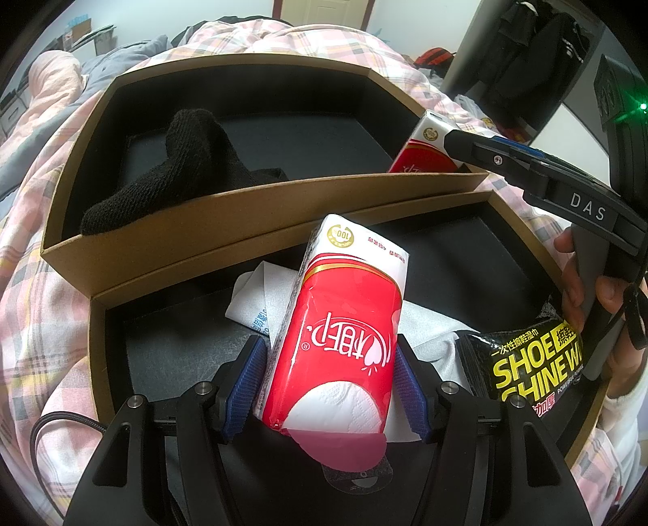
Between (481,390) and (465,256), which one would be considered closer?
(481,390)

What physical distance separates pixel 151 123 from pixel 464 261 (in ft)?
1.110

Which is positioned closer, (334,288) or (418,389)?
(418,389)

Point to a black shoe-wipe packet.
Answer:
[535, 364]

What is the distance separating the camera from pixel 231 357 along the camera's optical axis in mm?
118

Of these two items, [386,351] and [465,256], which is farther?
[465,256]

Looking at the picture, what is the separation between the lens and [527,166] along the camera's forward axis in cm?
7.5

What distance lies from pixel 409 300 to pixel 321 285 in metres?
0.075

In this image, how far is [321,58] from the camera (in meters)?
0.209

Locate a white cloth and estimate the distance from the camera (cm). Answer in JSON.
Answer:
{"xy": [251, 295], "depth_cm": 12.8}

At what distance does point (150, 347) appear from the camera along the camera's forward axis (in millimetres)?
110

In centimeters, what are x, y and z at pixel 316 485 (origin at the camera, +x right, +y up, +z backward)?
(-0.5, -10.7, -9.2)

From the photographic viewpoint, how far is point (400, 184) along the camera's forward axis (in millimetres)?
128

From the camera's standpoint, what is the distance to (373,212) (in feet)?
0.459

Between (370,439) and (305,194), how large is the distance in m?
0.105

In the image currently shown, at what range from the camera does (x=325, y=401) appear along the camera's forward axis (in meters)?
0.083

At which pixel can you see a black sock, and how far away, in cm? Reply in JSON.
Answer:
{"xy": [190, 162], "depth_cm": 6.8}

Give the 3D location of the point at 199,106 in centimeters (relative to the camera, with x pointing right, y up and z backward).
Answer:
(-14.1, 18.4, -20.3)

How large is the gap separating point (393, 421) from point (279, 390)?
56mm

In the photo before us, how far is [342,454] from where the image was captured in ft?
0.246
